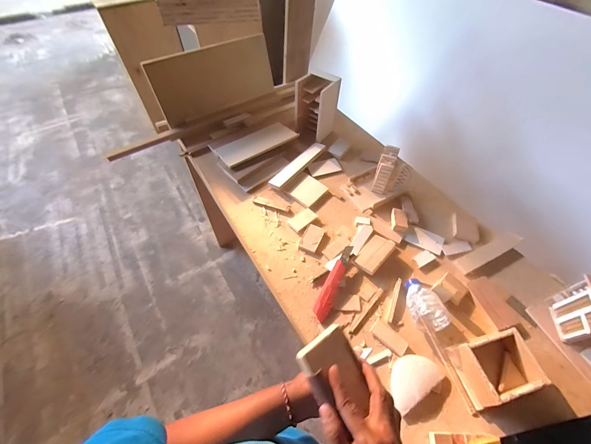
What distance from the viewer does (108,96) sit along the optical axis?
7.294ft

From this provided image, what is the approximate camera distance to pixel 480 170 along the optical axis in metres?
1.045

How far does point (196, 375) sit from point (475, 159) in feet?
4.864

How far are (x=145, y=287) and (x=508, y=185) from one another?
1721mm

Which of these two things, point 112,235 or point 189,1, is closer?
point 189,1

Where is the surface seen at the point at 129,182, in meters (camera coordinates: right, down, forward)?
(-1.115, -0.264, 1.840)

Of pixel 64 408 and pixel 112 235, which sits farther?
pixel 112 235

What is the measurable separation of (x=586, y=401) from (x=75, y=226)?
2.157m

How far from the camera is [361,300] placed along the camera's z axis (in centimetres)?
57.4

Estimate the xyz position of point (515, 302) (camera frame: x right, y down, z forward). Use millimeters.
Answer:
(469, 171, 580)

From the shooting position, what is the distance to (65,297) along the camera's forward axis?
55.14 inches

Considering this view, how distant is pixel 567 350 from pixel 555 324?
4.8cm

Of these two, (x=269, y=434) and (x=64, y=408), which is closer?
(x=269, y=434)

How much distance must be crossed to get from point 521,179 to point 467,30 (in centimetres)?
61.5

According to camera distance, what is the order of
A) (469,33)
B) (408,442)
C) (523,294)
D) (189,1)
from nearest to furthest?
(408,442) → (523,294) → (469,33) → (189,1)

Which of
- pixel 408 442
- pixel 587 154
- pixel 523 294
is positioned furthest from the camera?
pixel 587 154

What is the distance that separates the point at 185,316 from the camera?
135.4cm

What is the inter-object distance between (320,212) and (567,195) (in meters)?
0.916

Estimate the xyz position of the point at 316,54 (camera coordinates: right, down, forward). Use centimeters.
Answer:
(11.9, -91.0, 148.9)

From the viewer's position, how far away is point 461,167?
42.14 inches

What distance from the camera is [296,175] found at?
76.3cm

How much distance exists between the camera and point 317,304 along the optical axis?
0.558 metres

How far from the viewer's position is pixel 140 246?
1580 mm
